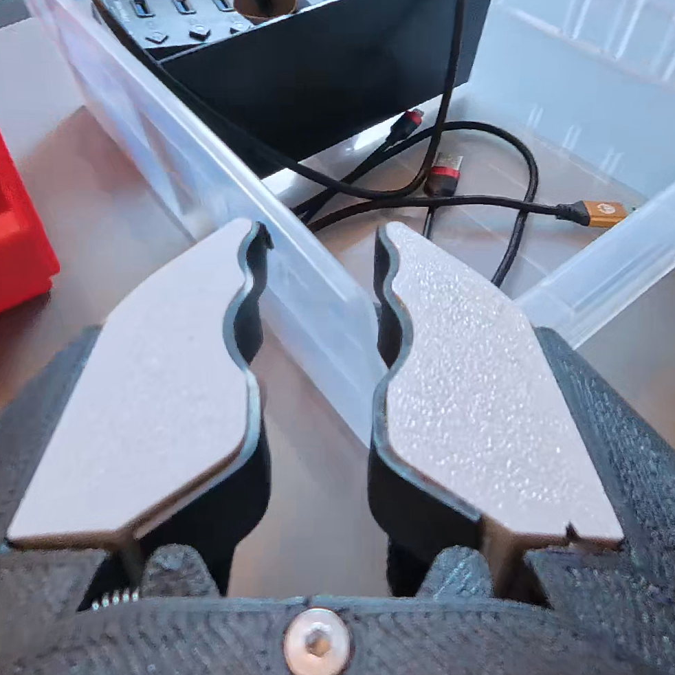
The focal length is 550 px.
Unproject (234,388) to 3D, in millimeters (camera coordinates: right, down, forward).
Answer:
(-15, 7, 83)

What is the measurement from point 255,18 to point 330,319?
7.43 inches

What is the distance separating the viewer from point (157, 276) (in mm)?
104

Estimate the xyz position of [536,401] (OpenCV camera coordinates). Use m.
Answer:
(0.029, 0.008, 0.083)

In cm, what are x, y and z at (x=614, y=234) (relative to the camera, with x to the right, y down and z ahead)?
(8.8, -3.5, 17.7)

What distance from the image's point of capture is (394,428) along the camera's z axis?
78 millimetres

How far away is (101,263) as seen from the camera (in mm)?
243

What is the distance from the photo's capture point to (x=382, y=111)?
259 mm

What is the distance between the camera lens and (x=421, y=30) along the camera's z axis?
9.17 inches

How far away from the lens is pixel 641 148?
255mm

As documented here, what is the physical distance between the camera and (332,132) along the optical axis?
250 millimetres

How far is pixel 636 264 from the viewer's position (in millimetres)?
178

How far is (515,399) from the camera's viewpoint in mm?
83
